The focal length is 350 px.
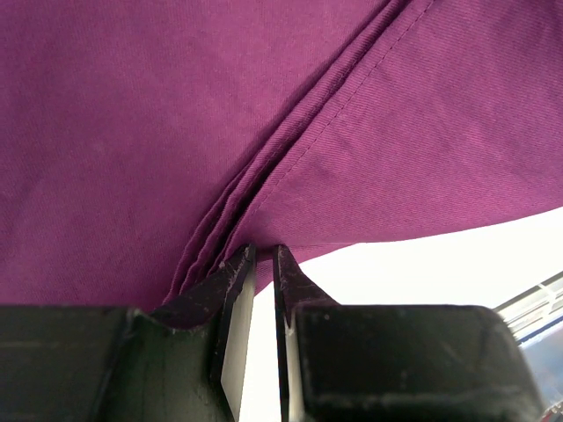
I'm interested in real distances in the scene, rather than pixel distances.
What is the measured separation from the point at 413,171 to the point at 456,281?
12.9 centimetres

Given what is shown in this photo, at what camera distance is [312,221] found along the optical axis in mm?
144

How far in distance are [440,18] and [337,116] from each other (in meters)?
0.04

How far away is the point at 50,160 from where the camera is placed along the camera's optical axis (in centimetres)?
10.8

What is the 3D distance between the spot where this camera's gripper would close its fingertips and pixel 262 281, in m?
0.02

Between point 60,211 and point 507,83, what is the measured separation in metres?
0.17

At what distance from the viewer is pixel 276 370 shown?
220 millimetres

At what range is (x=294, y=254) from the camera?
0.520 ft

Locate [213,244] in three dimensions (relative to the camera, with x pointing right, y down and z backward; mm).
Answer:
(-25, 12, -140)

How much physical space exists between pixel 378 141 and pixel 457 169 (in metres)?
0.04

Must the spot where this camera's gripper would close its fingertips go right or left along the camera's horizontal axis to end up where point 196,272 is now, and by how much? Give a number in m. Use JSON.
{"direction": "left", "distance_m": 0.028}

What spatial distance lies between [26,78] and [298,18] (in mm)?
77

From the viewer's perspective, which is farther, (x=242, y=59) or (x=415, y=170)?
(x=415, y=170)

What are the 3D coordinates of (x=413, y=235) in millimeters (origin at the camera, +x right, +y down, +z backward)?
(65, 10, -161)

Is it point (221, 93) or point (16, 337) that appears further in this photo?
point (221, 93)

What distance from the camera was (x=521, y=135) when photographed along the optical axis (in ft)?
0.45

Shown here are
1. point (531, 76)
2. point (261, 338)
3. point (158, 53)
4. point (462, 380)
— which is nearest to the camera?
point (462, 380)

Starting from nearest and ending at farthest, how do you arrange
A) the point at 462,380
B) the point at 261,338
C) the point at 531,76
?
the point at 462,380
the point at 531,76
the point at 261,338

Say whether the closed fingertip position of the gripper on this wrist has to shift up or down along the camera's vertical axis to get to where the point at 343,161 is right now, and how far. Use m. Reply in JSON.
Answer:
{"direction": "up", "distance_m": 0.037}

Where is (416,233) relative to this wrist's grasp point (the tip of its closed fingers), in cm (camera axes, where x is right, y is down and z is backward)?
(7.1, -0.8, -1.0)

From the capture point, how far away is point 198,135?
0.379 feet

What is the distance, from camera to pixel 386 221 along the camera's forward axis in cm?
15.2

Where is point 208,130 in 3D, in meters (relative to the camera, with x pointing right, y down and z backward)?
(-0.022, -0.028, -0.115)

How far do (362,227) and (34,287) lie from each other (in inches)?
5.33

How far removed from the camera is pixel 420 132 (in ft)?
0.43

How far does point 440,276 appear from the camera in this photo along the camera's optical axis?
22.0cm

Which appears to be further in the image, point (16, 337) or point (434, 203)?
point (434, 203)
